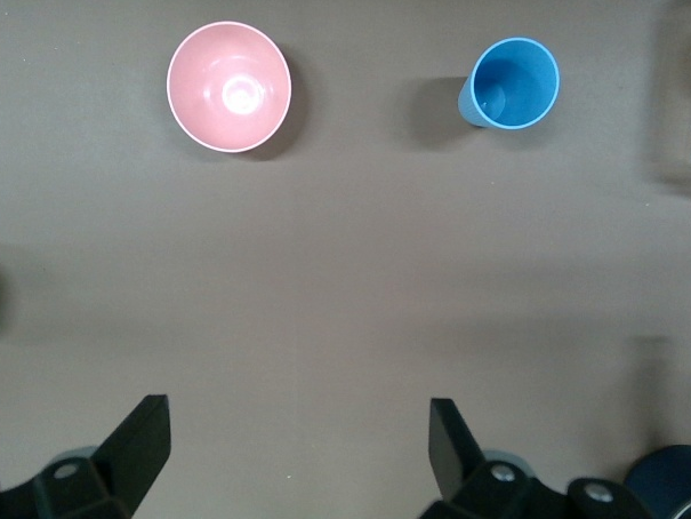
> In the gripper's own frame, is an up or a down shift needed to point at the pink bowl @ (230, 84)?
up
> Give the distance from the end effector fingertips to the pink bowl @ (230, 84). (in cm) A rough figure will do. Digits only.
44
